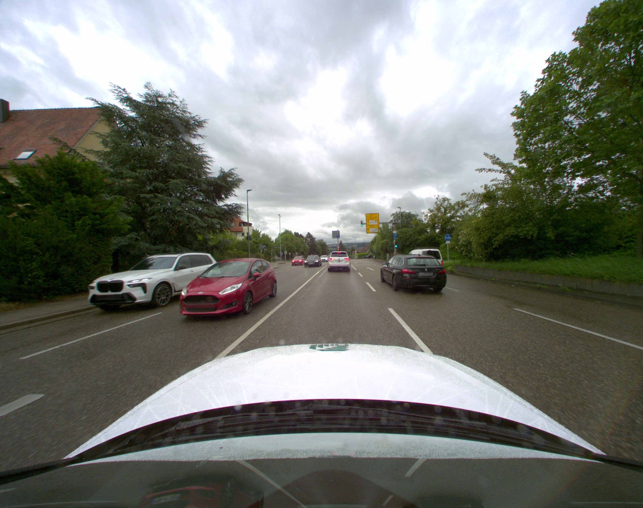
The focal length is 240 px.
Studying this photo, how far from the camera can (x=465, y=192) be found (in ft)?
45.2

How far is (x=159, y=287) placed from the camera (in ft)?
25.8

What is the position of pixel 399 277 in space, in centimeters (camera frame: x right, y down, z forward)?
(259, 87, 855)

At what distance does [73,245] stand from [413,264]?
41.9ft

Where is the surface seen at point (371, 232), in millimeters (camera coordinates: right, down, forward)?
(6918, -3084, 36619)

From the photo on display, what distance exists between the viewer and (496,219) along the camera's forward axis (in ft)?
39.2

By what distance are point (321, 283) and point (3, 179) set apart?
500 inches

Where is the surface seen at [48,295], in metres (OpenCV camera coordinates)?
(-9.96, 1.51, 8.65)

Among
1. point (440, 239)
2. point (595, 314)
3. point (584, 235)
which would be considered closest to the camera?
point (595, 314)

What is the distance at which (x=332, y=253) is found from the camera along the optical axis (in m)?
18.9

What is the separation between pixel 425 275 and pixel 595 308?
4339 mm

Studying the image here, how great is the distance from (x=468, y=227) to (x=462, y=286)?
5.58 meters

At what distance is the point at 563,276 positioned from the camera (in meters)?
9.37

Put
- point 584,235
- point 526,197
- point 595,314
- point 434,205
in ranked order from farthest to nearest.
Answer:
point 434,205 → point 526,197 → point 584,235 → point 595,314

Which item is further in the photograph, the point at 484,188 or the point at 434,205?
the point at 434,205

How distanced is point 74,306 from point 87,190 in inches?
200

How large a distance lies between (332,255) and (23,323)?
49.9 ft

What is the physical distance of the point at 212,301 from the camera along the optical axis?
6.21 meters

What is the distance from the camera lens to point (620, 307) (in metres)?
6.68

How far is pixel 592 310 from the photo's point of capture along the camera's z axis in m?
6.25

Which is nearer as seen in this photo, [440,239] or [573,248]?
[573,248]

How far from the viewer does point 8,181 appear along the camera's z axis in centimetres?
889

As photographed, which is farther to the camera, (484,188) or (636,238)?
(484,188)
